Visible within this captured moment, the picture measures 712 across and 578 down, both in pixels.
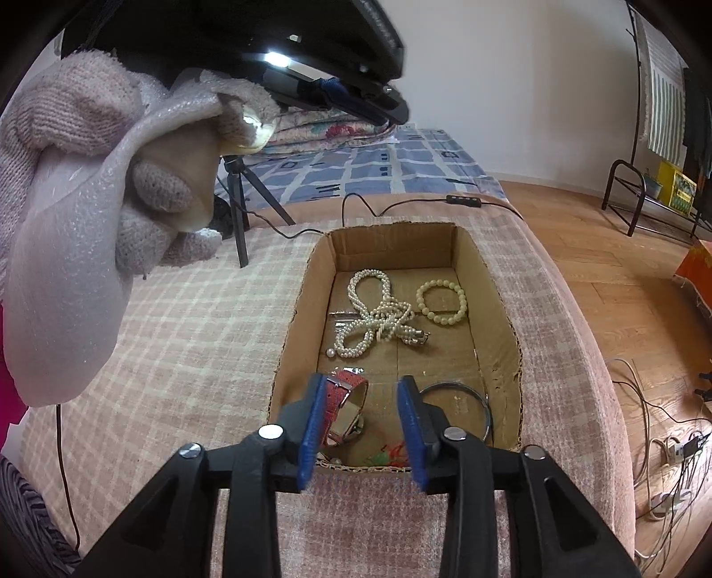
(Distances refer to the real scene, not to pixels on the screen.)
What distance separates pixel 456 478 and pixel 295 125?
3.900 feet

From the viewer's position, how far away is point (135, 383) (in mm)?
265

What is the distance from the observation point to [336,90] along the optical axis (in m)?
0.113

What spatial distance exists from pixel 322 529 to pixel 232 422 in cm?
13.0

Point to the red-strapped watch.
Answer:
(345, 409)

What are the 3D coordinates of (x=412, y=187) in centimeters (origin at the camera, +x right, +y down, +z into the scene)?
(12.8, -28.2, 58.5)

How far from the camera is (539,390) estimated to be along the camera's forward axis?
8.04 inches

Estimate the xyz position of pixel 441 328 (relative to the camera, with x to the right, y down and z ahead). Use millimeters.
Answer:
(85, 20, 270)

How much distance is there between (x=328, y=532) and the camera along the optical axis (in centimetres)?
15.2

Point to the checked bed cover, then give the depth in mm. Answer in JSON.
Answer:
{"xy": [192, 338], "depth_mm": 310}

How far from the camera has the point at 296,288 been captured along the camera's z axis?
0.352 metres

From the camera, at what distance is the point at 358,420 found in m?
0.207

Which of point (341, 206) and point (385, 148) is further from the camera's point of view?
point (385, 148)

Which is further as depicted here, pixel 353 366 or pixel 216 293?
pixel 216 293

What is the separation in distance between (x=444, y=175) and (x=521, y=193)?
97.3 cm

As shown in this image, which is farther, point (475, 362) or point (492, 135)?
point (492, 135)

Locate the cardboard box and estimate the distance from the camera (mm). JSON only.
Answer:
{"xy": [480, 304], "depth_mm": 244}

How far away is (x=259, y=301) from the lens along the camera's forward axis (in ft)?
1.121

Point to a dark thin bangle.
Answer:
[472,405]

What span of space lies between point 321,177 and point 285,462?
30.89 inches

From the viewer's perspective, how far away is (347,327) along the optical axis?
0.274 m
